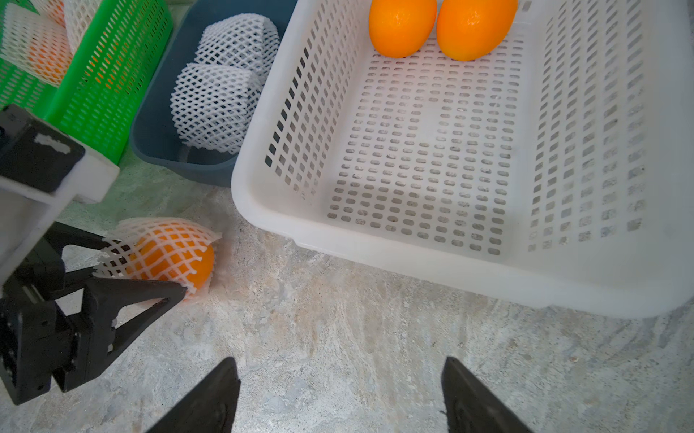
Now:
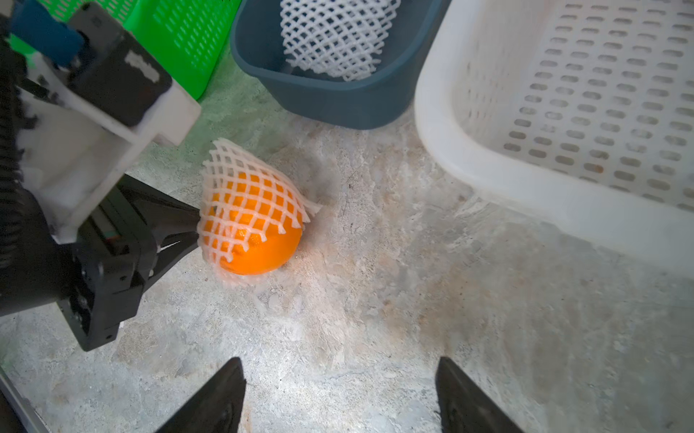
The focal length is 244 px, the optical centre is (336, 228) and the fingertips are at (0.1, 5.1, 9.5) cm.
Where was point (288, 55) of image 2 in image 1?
[183, 139]
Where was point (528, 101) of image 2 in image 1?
[345, 161]
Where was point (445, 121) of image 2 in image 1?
[245, 193]
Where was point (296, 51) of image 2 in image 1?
[188, 136]
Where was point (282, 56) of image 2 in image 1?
[178, 140]
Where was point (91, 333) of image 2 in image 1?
[20, 385]
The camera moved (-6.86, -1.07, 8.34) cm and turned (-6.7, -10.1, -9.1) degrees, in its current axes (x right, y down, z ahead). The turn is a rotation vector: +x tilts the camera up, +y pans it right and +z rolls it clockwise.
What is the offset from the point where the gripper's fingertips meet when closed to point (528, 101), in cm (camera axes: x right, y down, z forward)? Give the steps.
In image 1: (345, 161)
Lens distortion: small
Corrected for the turn = (345, 161) rotated by (6.7, 10.1, 9.1) degrees = (404, 133)
Disparity in x = 404 - 528 = -124 px
Pixels from centre = 404 - 336 = 68 px
Depth = (focal length * move right - pixels from centre * move ahead) / disparity = (244 * (-6.86) - 68 * 8.34) / (-124) = (-1673.84 - 567.12) / (-124) = -2240.96 / (-124) = 18.1 cm
Right of the camera ~ 14.3 cm
Down from the camera ~ -8.8 cm
From the fingertips = (right, down, depth) - fingertips = (14.3, -8.8, 18.1) - (0.1, 5.1, 9.5) = (14.2, -13.9, 8.6) cm
If I closed now, would that point be between the fingertips? no
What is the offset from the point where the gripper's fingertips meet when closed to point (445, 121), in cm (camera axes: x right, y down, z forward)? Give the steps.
In image 1: (245, 193)
Lens distortion: small
Corrected for the turn = (245, 193) rotated by (6.7, 10.1, 9.1) degrees = (298, 155)
Disparity in x = 298 - 445 = -147 px
Pixels from centre = 298 - 336 = -38 px
Depth = (focal length * move right - pixels from centre * move ahead) / disparity = (244 * (-6.86) - (-38) * 8.34) / (-147) = (-1673.84 - (-316.92)) / (-147) = -1356.92 / (-147) = 9.2 cm
Right of the camera ~ 4.1 cm
Down from the camera ~ -3.7 cm
From the fingertips = (right, down, depth) - fingertips = (4.1, -3.7, 9.2) - (0.1, 5.1, 9.5) = (4.0, -8.8, -0.3) cm
If I closed now, would that point be between the fingertips? no
